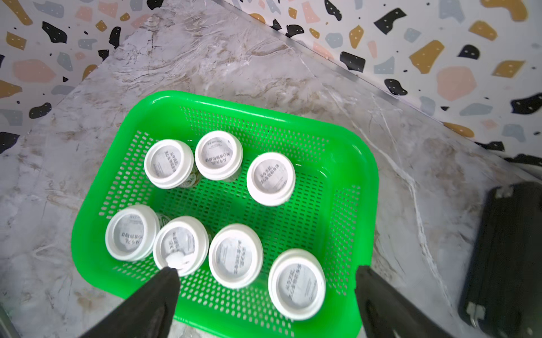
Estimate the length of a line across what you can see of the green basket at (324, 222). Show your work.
True size ≈ 37.3 cm
Opposite edges: (89, 190), (372, 250)
Apparent size = √((372 − 89)² + (250 − 190)²) = 289 px
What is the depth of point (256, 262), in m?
0.235
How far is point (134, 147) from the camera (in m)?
0.296
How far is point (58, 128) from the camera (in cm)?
41.0
